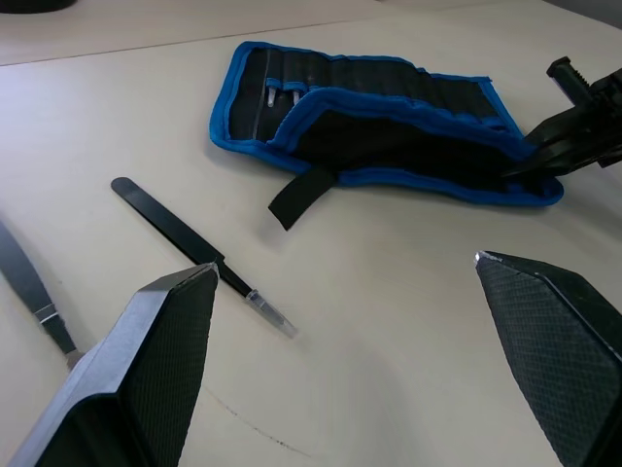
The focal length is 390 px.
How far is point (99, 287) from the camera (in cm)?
14.2
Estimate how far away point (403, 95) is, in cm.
27.2
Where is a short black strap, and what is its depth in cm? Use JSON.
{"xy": [298, 196], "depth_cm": 19.3}
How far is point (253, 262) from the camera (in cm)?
16.6
